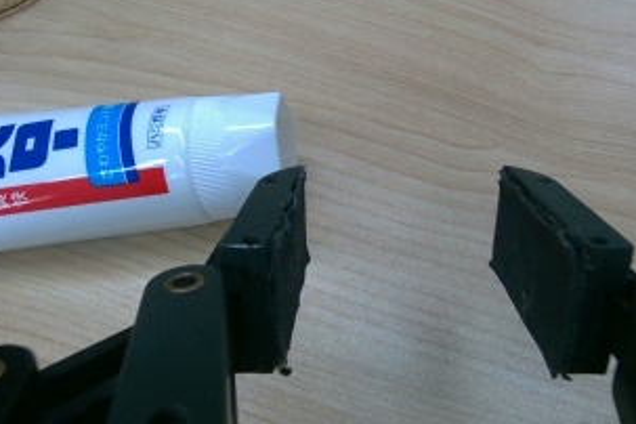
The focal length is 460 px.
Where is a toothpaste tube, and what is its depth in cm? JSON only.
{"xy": [68, 175], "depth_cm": 12.8}
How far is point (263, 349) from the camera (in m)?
0.074
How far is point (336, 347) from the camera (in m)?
0.136
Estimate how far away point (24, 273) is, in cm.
14.4
